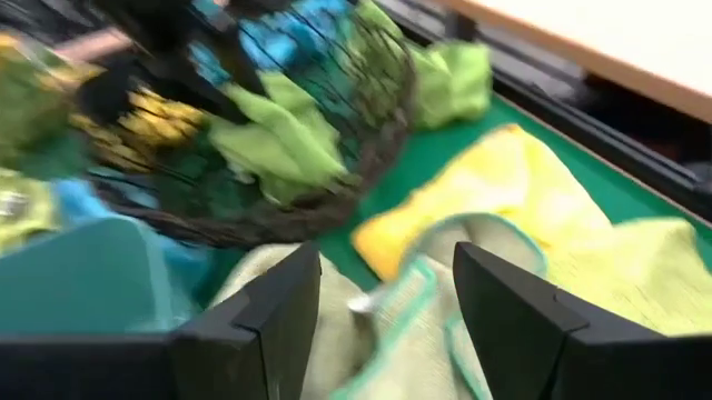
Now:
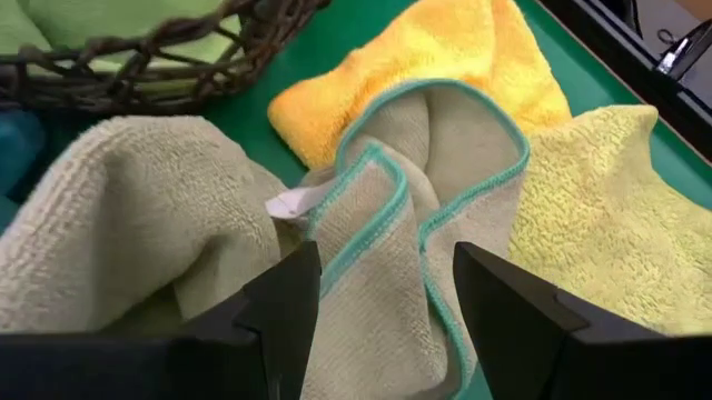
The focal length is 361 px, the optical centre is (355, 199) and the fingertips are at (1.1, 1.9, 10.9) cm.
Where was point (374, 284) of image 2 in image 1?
[411, 352]
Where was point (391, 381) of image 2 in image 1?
out of view
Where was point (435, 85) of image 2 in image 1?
[470, 216]
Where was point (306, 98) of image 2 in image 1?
[379, 228]
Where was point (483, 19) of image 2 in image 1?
[518, 163]
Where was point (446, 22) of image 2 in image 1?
[488, 167]
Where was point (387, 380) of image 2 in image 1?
out of view
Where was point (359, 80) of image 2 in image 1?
[417, 213]
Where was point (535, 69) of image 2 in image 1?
[571, 195]
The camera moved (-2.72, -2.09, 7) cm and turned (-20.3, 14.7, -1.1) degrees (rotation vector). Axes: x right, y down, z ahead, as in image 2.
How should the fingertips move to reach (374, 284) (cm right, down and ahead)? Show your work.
Same point in image 1: (411, 352)
Lens distortion: small
With the camera's turn undone = (411, 352) rotated by (20.3, -14.7, 1.1) degrees = (315, 215)
Shift in y = 215 − 284 = -69 px
Pixels from centre = 215 − 199 = 16 px
Depth = (focal length × move down − pixels from centre × move ahead) / shift = (361 × (-2.09) − 16 × 7) / (-69) = (-754.49 − 112) / (-69) = -866.49 / (-69) = 12.6 cm
Right of the camera = (x − centre x) × depth / focal length = (374 − 355) × 12.6 / 361 = 0.7 cm
Down from the camera = (y − centre y) × depth / focal length = (284 − 199) × 12.6 / 361 = 3.0 cm
From the fingertips = (right, down, depth) − fingertips = (0.7, 3.0, 12.6) − (1.1, 1.9, 10.9) = (-0.4, 1.1, 1.7) cm
Between the fingers? maybe
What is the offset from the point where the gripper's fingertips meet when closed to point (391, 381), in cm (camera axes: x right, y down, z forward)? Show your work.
Same point in image 1: out of view, so can't triangulate
Estimated depth ≈ 13.1 cm
Right of the camera = (x − centre x) × depth / focal length = (391 − 355) × 13.1 / 361 = 1.3 cm
Down from the camera = (y − centre y) × depth / focal length = (381 − 199) × 13.1 / 361 = 6.6 cm
From the fingertips = (right, down, depth) − fingertips = (1.3, 6.6, 13.1) − (1.1, 1.9, 10.9) = (0.2, 4.7, 2.2) cm
Between the fingers? no
